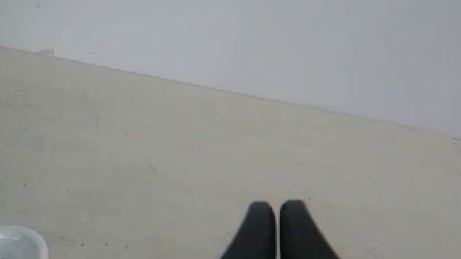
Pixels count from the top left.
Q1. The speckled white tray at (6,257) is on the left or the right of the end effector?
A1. It's left for the speckled white tray at (6,257).

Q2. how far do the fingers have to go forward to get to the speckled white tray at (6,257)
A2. Approx. 19.4 cm.

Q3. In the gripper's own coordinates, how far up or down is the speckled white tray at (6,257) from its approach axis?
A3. Shift 15.3 cm down to line up.

